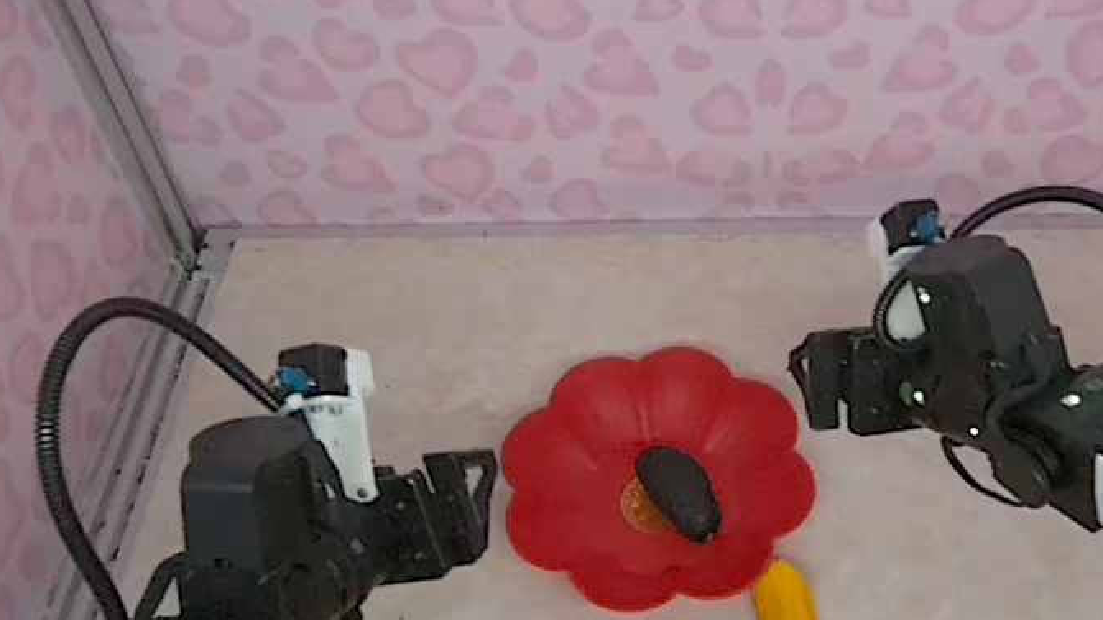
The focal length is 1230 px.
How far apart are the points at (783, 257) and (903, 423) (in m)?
0.441
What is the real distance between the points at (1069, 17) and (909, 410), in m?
0.499
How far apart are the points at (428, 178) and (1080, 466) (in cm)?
80.3
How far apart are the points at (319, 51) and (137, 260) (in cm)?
29.4
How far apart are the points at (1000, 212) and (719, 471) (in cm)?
38.2
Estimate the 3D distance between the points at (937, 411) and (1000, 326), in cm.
9.0
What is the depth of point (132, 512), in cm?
105.6
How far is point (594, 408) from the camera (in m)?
1.074
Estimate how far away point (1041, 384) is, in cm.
67.0
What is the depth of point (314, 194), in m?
1.241
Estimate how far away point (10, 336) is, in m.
1.004
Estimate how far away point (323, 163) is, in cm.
121.0
